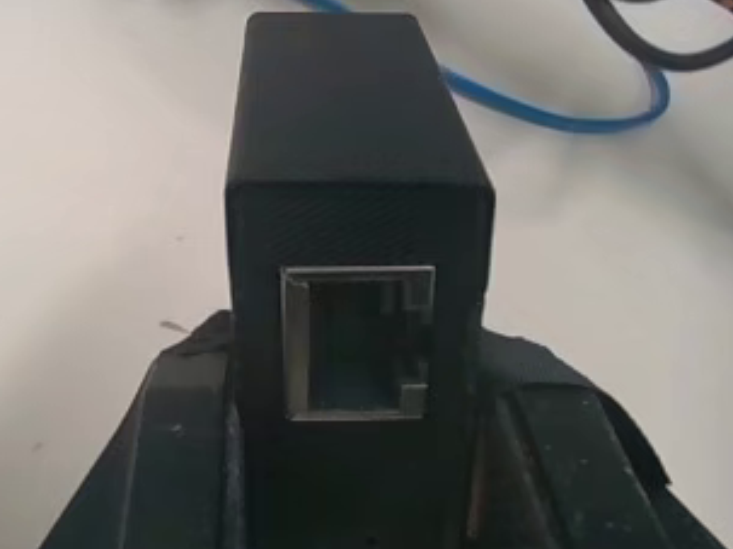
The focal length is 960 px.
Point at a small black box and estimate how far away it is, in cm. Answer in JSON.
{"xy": [356, 187], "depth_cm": 7.1}
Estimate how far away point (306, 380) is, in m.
0.08
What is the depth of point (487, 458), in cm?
7.8
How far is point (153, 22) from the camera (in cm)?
32.2
